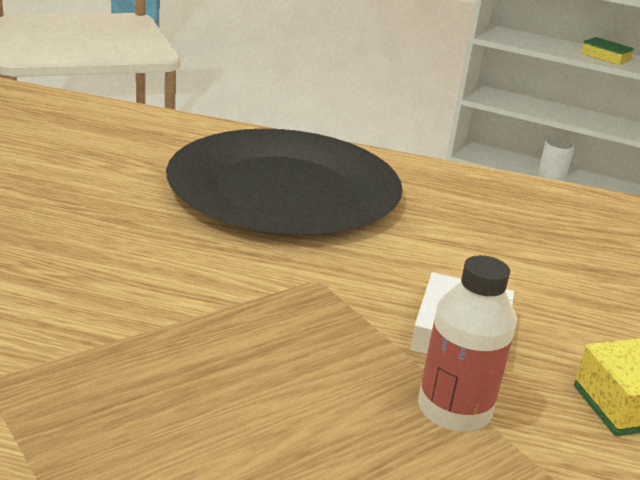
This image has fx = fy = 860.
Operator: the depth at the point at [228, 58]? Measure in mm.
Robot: 3593 mm.
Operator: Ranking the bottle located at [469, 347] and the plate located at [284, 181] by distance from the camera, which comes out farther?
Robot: The plate.
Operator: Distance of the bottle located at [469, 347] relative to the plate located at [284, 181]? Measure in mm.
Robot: They're about 386 mm apart.
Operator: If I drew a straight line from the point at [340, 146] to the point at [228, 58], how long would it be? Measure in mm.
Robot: Around 2740 mm.
